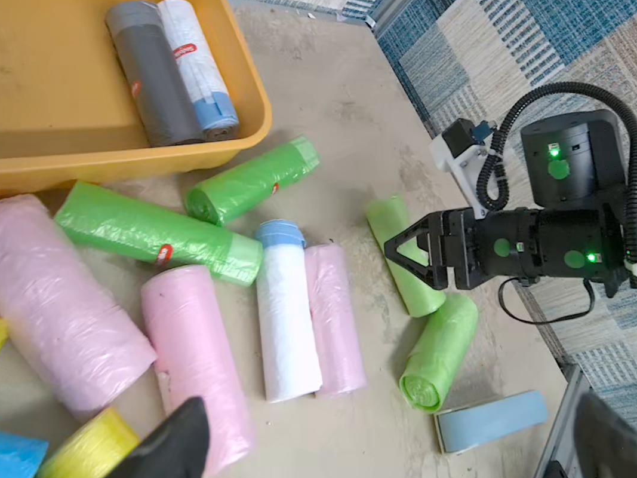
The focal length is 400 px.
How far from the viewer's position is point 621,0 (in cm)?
46.1

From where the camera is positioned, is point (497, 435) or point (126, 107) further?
point (497, 435)

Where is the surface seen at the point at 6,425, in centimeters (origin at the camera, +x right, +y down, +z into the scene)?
(-17.7, 9.9, 29.0)

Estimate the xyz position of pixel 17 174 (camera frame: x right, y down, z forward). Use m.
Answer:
(-0.178, -0.039, 0.278)

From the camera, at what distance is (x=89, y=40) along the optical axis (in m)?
0.398

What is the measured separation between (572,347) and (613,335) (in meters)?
0.077

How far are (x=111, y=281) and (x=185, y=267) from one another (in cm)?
5.7

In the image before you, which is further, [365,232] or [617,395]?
[617,395]

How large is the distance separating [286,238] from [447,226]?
15.0 centimetres

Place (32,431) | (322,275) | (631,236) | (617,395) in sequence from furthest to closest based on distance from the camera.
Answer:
(617,395), (322,275), (32,431), (631,236)

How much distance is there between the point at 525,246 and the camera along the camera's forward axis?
32.5 cm

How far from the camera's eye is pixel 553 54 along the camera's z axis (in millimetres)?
549

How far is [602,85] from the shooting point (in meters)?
0.510

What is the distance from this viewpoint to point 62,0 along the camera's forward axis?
1.301 ft

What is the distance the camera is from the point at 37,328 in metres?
0.280

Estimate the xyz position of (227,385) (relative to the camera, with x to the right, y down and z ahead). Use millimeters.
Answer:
(-60, 93, 313)

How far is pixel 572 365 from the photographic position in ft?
2.198

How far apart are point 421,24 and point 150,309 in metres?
0.645

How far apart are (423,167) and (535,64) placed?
0.243 m

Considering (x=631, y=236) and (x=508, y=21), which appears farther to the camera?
(x=508, y=21)

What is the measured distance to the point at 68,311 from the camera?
28.4cm

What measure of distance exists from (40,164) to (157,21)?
0.631 ft

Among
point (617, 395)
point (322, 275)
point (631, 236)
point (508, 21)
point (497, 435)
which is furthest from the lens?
point (617, 395)
